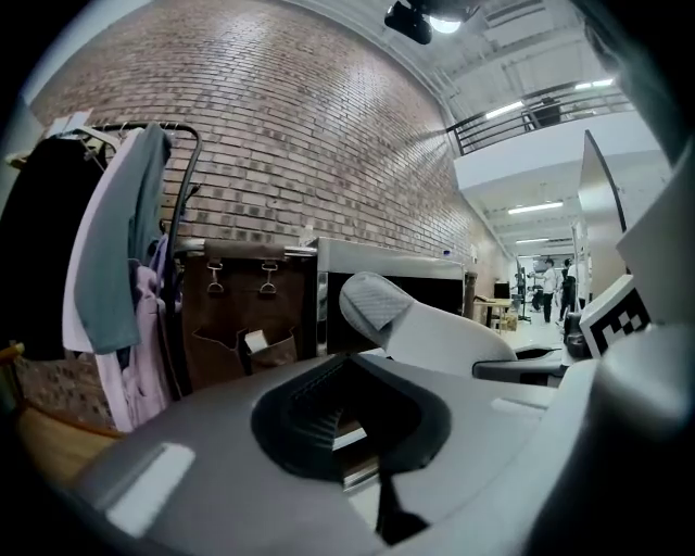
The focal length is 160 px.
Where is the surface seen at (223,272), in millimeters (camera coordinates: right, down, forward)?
(-234, -6, 268)

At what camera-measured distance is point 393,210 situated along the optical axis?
120.8 centimetres

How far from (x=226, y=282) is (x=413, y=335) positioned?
0.34 meters

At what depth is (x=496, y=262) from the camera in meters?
4.29

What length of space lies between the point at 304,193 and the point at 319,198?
9.0 cm

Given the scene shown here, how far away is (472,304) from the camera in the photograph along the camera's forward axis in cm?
85.7

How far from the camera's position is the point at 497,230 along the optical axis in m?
3.38

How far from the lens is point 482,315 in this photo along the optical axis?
2.69 metres

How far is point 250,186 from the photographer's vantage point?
65.3cm

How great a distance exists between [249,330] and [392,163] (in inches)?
61.31

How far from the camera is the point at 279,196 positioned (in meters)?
0.73

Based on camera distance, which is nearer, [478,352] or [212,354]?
[478,352]

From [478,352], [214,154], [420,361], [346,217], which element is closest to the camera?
[478,352]

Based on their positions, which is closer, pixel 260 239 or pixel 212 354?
pixel 212 354

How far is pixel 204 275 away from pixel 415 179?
179.1cm

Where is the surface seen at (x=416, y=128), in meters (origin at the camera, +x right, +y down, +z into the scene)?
(0.887, -1.881, 1.594)

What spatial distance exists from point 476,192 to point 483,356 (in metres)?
3.30

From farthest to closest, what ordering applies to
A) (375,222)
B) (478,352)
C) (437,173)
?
1. (437,173)
2. (375,222)
3. (478,352)

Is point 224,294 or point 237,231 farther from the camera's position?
point 237,231

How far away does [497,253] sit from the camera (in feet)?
13.52

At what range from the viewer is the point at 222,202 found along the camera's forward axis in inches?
23.07

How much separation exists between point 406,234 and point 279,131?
3.759 feet

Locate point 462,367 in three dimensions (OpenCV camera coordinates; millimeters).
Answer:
(135, 109, 155)
